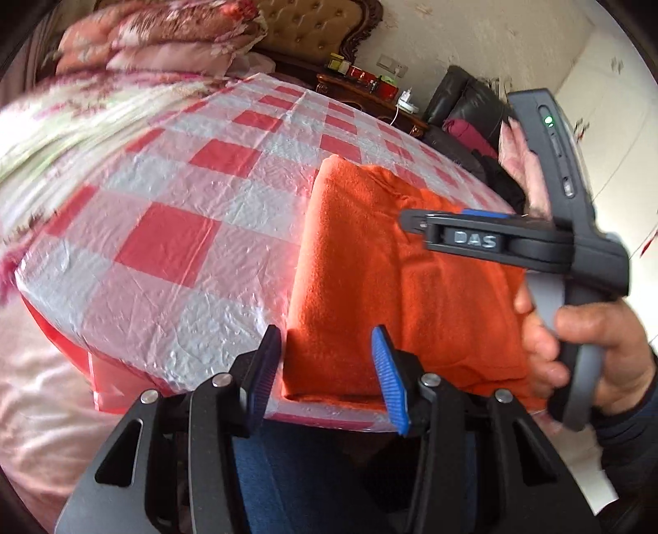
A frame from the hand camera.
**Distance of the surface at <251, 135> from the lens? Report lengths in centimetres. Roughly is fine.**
Depth: 24 cm.

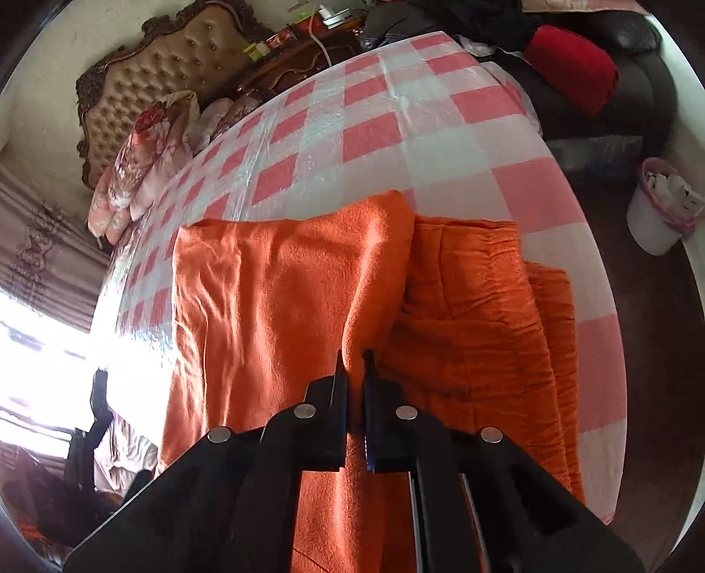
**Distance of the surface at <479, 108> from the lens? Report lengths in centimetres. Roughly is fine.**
Depth: 17 cm.

